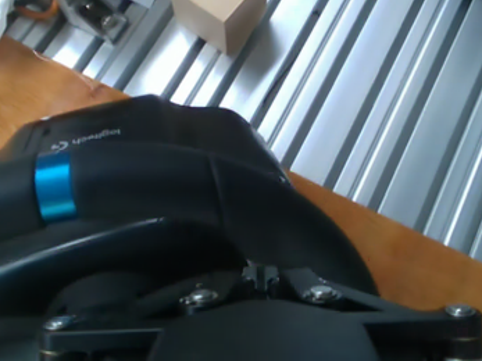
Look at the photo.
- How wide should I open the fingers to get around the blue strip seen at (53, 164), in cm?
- Roughly 1.3 cm.
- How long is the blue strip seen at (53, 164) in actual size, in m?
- Roughly 0.026 m.
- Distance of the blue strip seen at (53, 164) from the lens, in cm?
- Roughly 24.0 cm.
